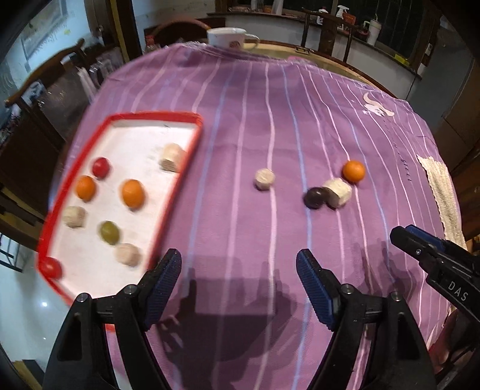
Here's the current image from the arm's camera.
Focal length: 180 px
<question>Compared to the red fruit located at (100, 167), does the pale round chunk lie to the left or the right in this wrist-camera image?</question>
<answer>right</answer>
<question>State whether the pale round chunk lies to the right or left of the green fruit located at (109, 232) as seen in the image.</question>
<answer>right</answer>
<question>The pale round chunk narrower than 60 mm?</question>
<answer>Yes.</answer>
